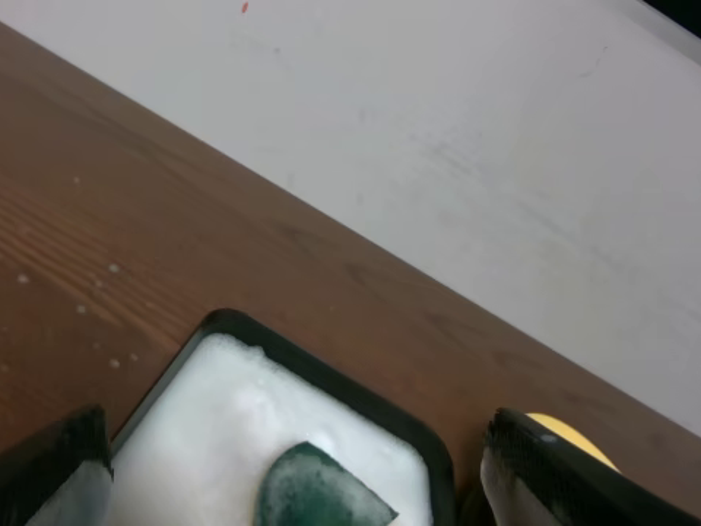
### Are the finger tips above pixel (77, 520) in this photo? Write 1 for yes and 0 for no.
1

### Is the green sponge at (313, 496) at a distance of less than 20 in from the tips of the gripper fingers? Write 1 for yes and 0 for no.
1

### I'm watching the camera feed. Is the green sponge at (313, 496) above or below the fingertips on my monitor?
below

